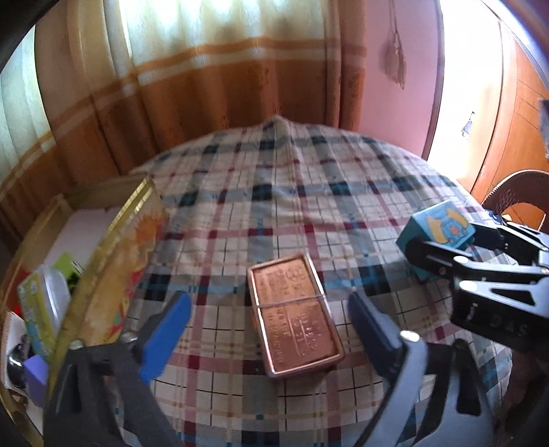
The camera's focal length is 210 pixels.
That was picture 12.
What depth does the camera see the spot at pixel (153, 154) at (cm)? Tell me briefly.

The spot at pixel (153, 154) sits about 53.5 cm away.

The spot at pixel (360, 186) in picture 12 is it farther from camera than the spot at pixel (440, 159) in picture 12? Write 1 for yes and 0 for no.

0

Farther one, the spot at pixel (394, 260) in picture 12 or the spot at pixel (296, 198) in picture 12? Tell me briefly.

The spot at pixel (296, 198) in picture 12 is further.

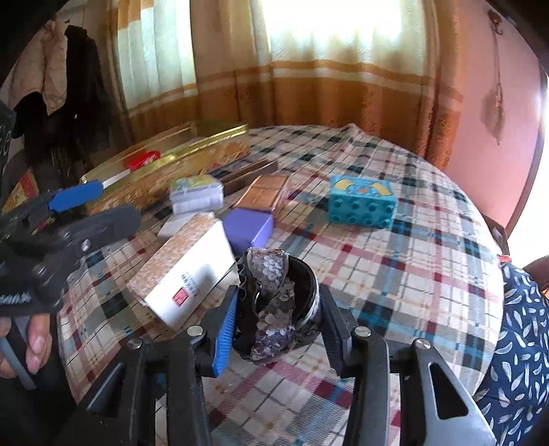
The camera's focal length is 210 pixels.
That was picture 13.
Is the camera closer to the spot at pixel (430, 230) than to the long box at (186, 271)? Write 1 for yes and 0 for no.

0

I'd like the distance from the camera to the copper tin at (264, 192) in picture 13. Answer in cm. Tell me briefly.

Somewhere near 21.4 cm.

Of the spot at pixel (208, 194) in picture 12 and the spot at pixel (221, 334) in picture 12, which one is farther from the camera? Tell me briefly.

The spot at pixel (208, 194) in picture 12 is the farther one.

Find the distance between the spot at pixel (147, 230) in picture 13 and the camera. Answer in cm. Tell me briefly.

The camera is 21.1 cm from the spot at pixel (147, 230) in picture 13.

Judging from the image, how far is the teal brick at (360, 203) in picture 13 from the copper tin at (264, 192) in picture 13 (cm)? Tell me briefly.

9.6 cm or so.

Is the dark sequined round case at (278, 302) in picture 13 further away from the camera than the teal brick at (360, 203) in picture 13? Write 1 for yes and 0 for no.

0

